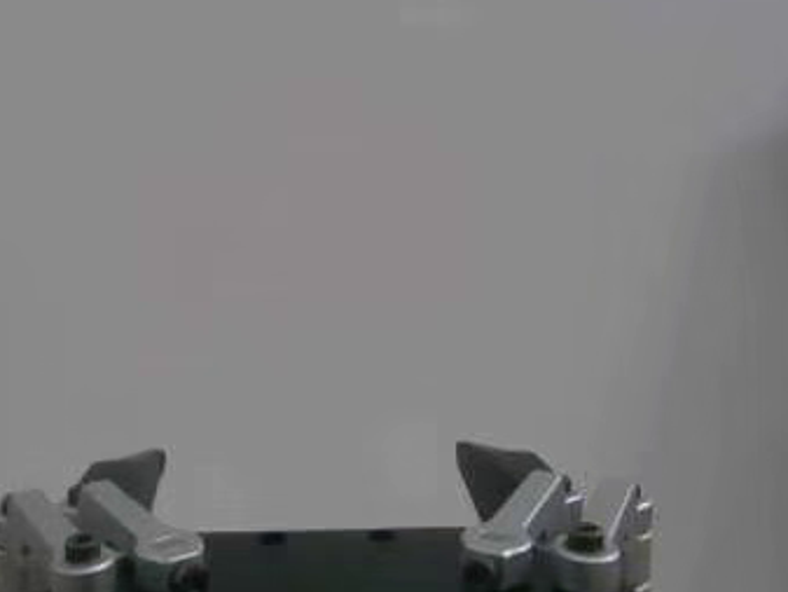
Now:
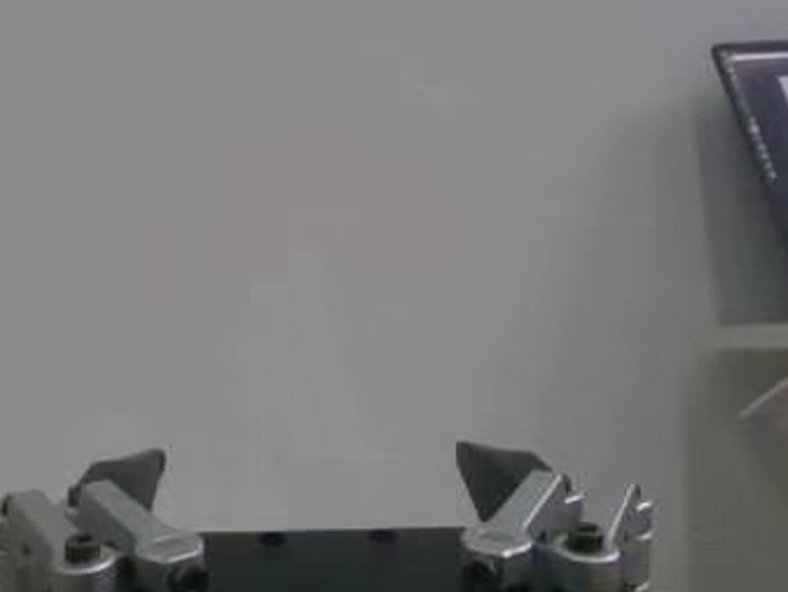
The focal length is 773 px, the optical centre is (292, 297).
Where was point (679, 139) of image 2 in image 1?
[784, 164]
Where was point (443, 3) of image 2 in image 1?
[523, 43]
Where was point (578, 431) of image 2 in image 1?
[696, 478]
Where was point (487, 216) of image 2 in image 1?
[583, 257]
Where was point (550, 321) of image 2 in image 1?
[657, 363]
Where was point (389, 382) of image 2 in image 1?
[491, 434]
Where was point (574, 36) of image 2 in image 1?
[662, 66]
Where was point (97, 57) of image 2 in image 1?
[180, 123]
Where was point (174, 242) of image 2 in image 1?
[264, 301]
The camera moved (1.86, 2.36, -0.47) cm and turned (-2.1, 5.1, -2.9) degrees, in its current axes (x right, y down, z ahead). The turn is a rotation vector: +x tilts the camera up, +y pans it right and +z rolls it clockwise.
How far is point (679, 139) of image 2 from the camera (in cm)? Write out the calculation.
In image 1: (784, 164)
Lens distortion: small
Corrected for the turn = (784, 164) rotated by (2.1, -5.1, 2.9) degrees = (701, 164)
Shift in y = 164 - 139 = 25 px
Pixels from centre = 164 - 297 = -133 px
Depth = (focal length · move down - pixels from centre · move ahead) / shift = (773 · 2.36 - (-133) · (-0.47)) / 25 = (1824.28 - 62.51) / 25 = 1761.77 / 25 = 70.5 cm
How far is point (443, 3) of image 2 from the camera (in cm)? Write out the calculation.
In image 1: (523, 43)
Lens distortion: small
Corrected for the turn = (523, 43) rotated by (2.1, -5.1, 2.9) degrees = (465, 28)
Shift in y = 28 - 3 = 25 px
Pixels from centre = 28 - 297 = -269 px
Depth = (focal length · move down - pixels from centre · move ahead) / shift = (773 · 2.36 - (-269) · (-0.47)) / 25 = (1824.28 - 126.43) / 25 = 1697.85 / 25 = 67.9 cm
